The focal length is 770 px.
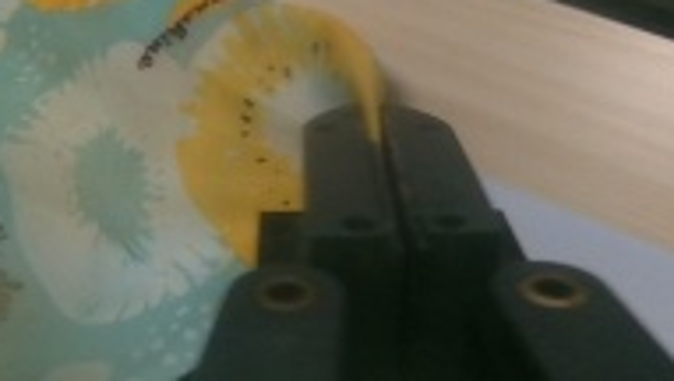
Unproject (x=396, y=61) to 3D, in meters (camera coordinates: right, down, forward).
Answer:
(0.021, -0.045, 0.266)

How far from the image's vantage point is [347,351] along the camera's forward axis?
7.2cm

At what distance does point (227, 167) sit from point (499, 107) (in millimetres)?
106

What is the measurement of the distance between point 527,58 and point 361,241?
0.206 metres

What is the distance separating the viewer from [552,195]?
23.7cm

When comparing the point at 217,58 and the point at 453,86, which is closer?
the point at 217,58

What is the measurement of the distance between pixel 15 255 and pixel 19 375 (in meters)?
0.031

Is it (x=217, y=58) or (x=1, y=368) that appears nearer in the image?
(x=1, y=368)

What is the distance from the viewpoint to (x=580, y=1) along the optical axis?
1165 mm

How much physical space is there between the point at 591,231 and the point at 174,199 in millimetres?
108

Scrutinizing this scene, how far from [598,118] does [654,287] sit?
75mm

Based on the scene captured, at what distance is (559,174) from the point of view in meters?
0.241

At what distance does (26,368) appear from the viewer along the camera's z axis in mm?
172

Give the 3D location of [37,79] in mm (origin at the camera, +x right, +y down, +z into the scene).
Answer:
(-85, -32, 211)

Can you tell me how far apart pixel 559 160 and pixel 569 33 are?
59mm

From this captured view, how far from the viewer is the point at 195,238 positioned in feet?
0.613

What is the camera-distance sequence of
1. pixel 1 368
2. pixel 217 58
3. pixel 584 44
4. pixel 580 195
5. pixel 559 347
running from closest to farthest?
pixel 559 347 < pixel 1 368 < pixel 217 58 < pixel 580 195 < pixel 584 44

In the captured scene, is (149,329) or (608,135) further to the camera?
(608,135)

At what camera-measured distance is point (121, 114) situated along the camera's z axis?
20.4cm

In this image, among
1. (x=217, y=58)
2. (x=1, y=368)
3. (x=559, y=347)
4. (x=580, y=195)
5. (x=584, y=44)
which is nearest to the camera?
(x=559, y=347)

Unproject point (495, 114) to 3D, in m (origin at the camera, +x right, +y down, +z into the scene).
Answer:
(0.052, -0.026, 0.255)

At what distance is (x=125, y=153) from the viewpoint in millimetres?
200

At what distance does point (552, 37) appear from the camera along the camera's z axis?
0.906 ft
